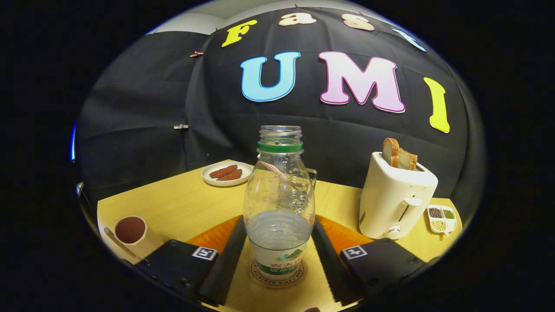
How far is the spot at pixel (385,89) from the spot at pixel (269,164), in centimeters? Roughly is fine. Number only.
55
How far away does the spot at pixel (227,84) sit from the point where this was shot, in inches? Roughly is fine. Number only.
25
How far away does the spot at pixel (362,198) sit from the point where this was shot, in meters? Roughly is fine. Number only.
0.32
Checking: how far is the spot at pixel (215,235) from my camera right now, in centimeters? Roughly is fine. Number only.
9
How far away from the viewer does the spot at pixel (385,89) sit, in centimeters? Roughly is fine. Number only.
34
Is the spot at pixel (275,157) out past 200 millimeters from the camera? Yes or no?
no
